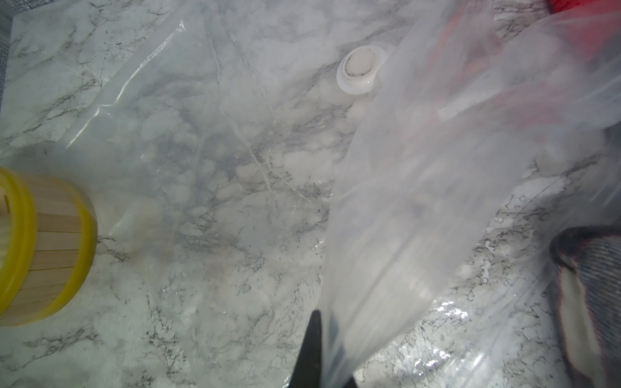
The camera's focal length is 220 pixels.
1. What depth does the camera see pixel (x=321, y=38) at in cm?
25.0 cm, roughly.
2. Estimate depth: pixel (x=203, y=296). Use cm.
Its depth is about 22.9 cm.
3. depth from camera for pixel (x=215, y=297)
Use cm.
Somewhere near 22.6 cm.
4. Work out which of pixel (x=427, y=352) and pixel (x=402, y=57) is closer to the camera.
Pixel (x=427, y=352), it seems.
